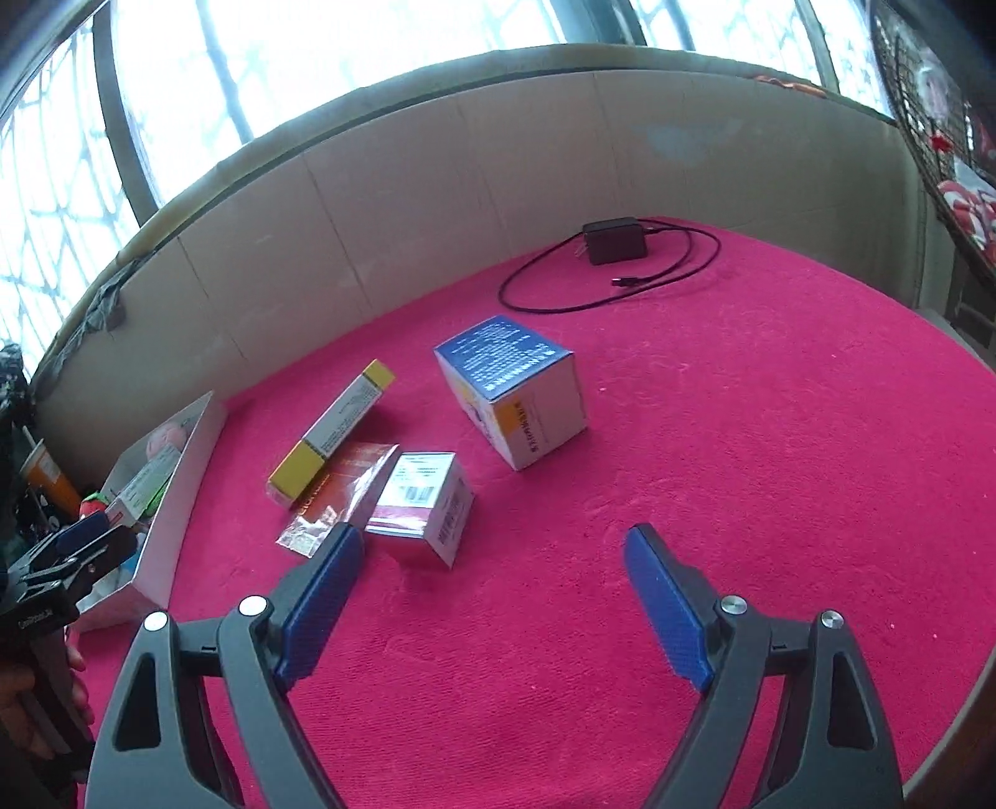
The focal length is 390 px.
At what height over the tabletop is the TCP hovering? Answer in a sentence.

To bring its tips level with the tabletop, the hand must descend 5.0 cm.

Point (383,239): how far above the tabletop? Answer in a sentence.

Measured up from the tabletop, point (383,239) is at 9.3 cm.

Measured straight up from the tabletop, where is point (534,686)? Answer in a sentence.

Measured up from the tabletop, point (534,686) is at 0.0 cm.

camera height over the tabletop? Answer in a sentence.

The camera is 15.7 cm above the tabletop.

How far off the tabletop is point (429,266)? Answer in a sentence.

Relative to the tabletop, the height of point (429,266) is 3.3 cm.

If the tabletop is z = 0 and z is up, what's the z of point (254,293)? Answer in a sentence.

Point (254,293) is 11.3 cm above the tabletop.

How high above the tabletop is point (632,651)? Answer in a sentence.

Point (632,651) is 0.0 cm above the tabletop.

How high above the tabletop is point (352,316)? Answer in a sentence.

Measured up from the tabletop, point (352,316) is at 1.6 cm.

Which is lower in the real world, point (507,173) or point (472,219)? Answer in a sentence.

Of point (507,173) and point (472,219), point (472,219) is lower.

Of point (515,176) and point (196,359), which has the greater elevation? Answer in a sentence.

The one that's higher is point (515,176).

